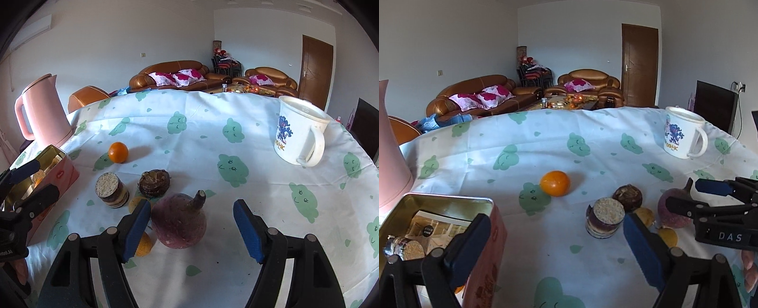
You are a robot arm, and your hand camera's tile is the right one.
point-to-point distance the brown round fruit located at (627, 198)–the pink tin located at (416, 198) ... 0.28 m
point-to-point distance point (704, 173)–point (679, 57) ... 3.36 m
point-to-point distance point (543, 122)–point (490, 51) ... 3.72 m
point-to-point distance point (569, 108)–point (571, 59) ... 2.68 m
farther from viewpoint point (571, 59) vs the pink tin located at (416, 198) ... point (571, 59)
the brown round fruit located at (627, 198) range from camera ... 0.21 m
